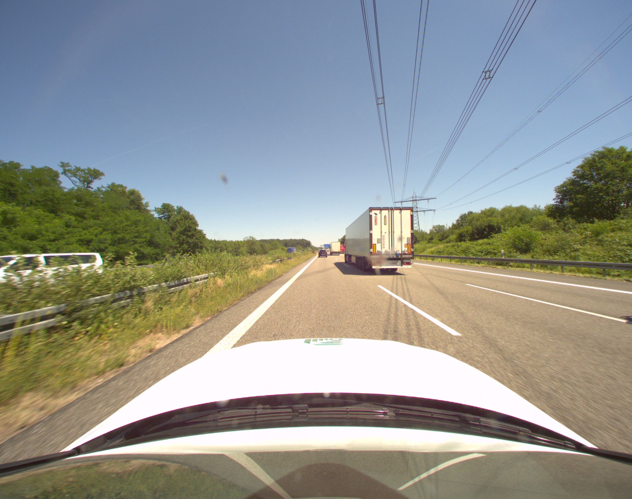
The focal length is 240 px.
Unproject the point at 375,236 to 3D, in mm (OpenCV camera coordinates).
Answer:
(3227, -723, 12739)

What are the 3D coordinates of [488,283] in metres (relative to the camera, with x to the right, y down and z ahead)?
(7.51, 1.45, 10.19)

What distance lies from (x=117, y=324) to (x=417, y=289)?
874cm

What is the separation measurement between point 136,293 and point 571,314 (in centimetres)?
966

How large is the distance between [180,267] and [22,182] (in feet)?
184

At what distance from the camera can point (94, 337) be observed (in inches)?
142

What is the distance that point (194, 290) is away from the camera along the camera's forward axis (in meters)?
6.62

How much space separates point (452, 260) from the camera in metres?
25.4

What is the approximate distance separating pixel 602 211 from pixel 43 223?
76.7 metres

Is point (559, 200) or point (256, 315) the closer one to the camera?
point (256, 315)

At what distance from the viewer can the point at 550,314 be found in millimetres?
5314

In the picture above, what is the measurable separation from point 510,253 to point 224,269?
73.2 feet

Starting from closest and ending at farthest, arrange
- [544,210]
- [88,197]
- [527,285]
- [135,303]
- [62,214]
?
[135,303], [527,285], [62,214], [88,197], [544,210]

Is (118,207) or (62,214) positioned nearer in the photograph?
(62,214)

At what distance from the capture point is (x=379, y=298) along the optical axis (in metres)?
7.48

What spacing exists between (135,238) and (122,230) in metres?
2.10

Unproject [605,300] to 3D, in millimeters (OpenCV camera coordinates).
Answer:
(8130, 1421, 6522)

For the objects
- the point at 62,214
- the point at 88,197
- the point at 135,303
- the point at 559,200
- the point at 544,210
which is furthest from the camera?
the point at 544,210

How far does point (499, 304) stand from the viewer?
251 inches

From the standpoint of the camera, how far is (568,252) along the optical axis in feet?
53.6

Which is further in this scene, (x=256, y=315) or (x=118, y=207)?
(x=118, y=207)

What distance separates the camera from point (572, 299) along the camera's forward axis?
6.74 meters

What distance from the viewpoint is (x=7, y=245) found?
2471cm
